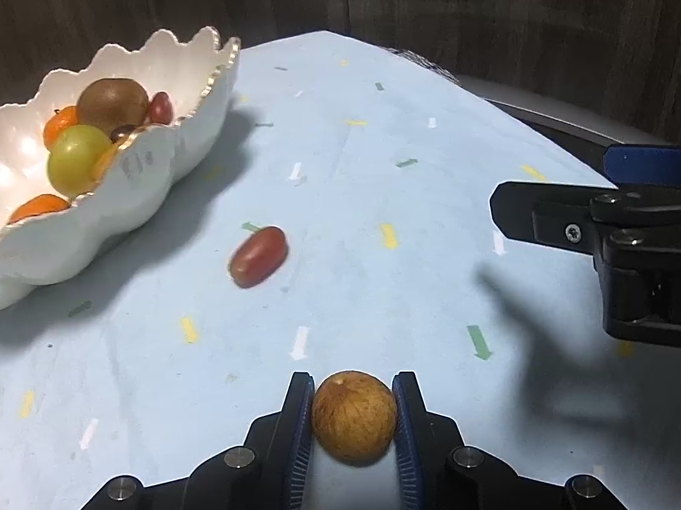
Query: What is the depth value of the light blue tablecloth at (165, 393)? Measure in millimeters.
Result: 135 millimeters, roughly.
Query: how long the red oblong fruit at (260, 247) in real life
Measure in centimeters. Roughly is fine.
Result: Maybe 3 centimeters.
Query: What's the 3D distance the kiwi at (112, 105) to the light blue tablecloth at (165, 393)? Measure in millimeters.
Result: Just about 225 millimeters.
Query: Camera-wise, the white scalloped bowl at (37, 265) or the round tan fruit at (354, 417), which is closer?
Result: The round tan fruit is closest.
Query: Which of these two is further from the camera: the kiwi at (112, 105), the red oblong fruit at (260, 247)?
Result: The kiwi is the farther one.
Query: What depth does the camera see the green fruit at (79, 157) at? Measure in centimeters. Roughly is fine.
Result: 19 centimeters.
